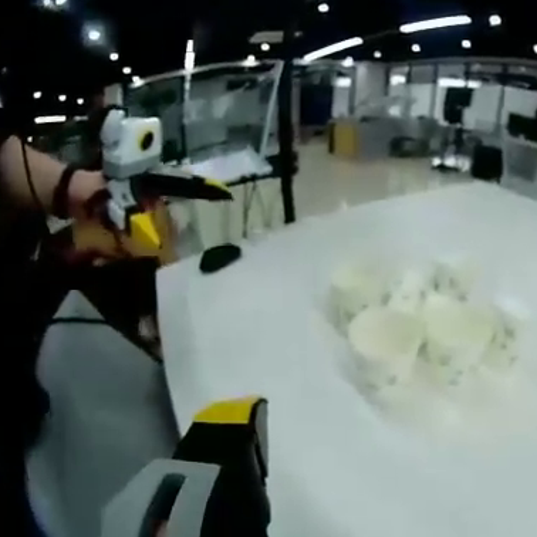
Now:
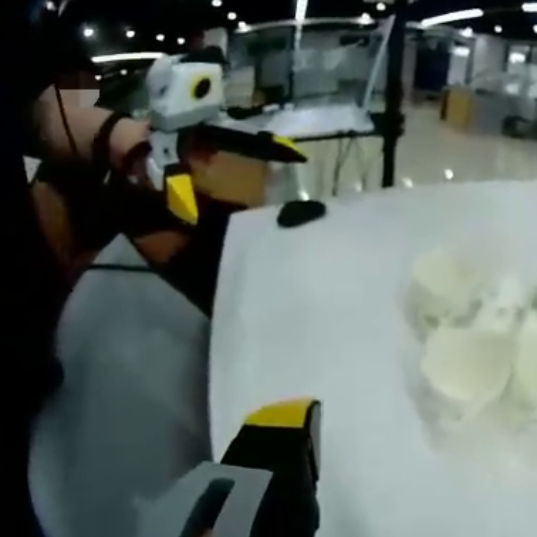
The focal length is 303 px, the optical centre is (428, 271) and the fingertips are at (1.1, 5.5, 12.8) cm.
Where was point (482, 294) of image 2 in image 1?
[390, 288]
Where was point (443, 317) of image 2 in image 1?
[360, 311]
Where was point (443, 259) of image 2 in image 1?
[354, 268]
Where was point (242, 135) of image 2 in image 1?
[180, 180]
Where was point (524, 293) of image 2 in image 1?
[424, 278]
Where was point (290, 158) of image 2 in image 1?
[220, 197]
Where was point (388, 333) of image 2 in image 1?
[317, 337]
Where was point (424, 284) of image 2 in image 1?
[341, 288]
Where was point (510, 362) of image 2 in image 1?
[421, 332]
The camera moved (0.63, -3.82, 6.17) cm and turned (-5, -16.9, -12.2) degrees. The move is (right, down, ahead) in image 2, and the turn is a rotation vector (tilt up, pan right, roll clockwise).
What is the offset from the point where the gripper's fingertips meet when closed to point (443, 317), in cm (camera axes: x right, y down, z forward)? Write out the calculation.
Match in image 1: (360, 311)
Lens distortion: small
Corrected for the turn = (360, 311) rotated by (5, 16.9, 12.2) degrees = (446, 278)
Shift in y = 278 − 317 = -39 px
Pixels from centre = 278 − 271 = 7 px
Depth = (focal length × move down − pixels from centre × move ahead) ÷ shift = (303 × (-3.82) − 7 × 6.17) ÷ (-39) = (-1157.46 − 43.19) ÷ (-39) = -1200.65 ÷ (-39) = 30.8 cm
Right of the camera = (x − centre x) × depth ÷ focal length = (443 − 428) × 30.8 ÷ 303 = 1.5 cm
Down from the camera = (y − centre y) × depth ÷ focal length = (317 − 271) × 30.8 ÷ 303 = 4.7 cm
From the fingertips = (right, down, depth) − fingertips = (1.5, 4.7, 30.8) − (1.1, 5.5, 12.8) = (0.4, -0.8, 18.0) cm
Would closing now pinch that exact spot? no
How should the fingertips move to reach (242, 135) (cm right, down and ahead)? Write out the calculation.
Match in image 1: (180, 180)
Lens distortion: too large to triangulate
Depth ≈ 21.4 cm
Right of the camera ≈ -16.8 cm
Down from the camera ≈ -12.3 cm
From the fingertips = (right, down, depth) − fingertips = (-16.8, -12.3, 21.4) − (1.1, 5.5, 12.8) = (-17.9, -17.8, 8.6) cm
Would closing now pinch that exact spot? no
